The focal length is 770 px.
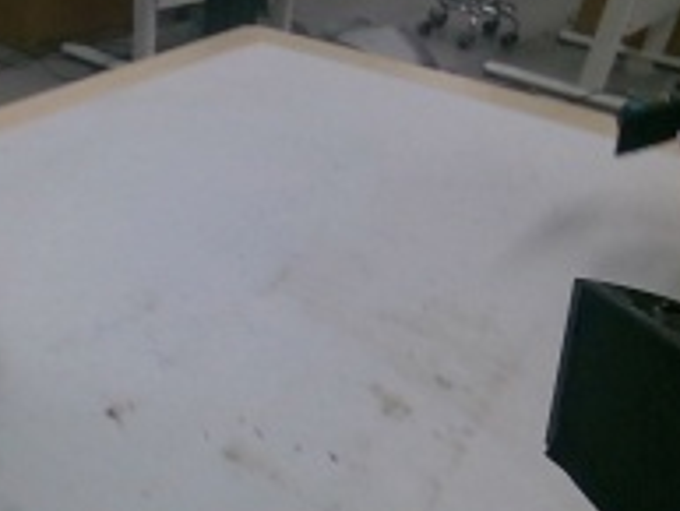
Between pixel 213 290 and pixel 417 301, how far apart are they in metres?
0.10

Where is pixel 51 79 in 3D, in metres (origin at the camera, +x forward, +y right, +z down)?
(2.324, -0.905, -0.560)

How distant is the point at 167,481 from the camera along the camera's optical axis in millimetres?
267

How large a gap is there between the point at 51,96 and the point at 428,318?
15.32 inches

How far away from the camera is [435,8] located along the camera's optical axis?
3.48 meters

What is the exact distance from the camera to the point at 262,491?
0.27 m

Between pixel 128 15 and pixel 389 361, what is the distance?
2.63m

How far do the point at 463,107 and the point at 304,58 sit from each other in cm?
15.6

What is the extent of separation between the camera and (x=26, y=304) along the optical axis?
337mm

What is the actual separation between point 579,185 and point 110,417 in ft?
1.27

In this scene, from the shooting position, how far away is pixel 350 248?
1.432 feet

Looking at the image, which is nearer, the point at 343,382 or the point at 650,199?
the point at 343,382

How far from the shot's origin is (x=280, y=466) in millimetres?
284

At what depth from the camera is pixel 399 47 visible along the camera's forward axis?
7.110 feet

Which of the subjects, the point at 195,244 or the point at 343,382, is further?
the point at 195,244

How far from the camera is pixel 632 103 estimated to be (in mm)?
461

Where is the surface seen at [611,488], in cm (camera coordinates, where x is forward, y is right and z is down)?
(9.7, 3.2, 2.8)

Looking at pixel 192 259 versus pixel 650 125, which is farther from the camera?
pixel 650 125

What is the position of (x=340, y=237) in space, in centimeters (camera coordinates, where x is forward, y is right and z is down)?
(44.5, -0.2, -1.0)

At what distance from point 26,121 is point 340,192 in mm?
226

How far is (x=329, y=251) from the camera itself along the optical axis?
43.0 centimetres

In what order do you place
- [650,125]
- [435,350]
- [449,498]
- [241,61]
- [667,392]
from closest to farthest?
[667,392]
[449,498]
[435,350]
[650,125]
[241,61]

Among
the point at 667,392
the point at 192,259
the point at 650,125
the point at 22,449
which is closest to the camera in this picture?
the point at 667,392
